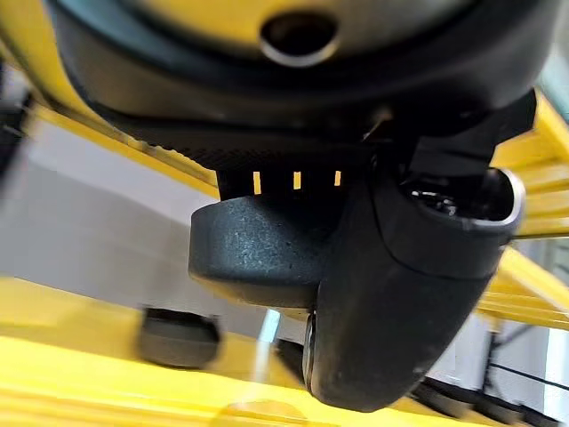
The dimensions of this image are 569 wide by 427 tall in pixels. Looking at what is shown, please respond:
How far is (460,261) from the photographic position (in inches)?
2.33

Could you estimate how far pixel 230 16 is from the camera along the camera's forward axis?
4.2 cm

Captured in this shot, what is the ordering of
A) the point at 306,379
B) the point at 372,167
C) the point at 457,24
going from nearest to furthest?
1. the point at 457,24
2. the point at 372,167
3. the point at 306,379

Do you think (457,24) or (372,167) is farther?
(372,167)

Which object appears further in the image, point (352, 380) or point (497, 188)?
point (352, 380)

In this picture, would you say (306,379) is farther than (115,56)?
Yes

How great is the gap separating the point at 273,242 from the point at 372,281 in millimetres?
36

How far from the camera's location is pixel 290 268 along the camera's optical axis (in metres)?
0.089

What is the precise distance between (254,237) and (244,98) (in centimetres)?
5.0

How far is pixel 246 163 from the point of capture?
3.21 inches

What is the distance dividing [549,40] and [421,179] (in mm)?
31

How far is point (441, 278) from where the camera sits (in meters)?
0.062

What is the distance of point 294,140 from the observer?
6.3cm

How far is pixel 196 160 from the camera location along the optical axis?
79mm

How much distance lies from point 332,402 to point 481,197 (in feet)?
0.285

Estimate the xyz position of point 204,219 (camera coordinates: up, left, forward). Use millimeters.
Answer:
(2, 35, 100)

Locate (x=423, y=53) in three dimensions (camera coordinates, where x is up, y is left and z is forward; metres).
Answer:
(0.030, -0.022, 0.048)

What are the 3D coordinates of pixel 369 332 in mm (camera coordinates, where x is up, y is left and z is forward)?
(-29, -19, 73)

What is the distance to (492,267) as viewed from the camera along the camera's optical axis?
0.201 ft

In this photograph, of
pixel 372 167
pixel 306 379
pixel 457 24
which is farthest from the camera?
pixel 306 379

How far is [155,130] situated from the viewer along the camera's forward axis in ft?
0.200

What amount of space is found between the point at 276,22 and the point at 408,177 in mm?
40
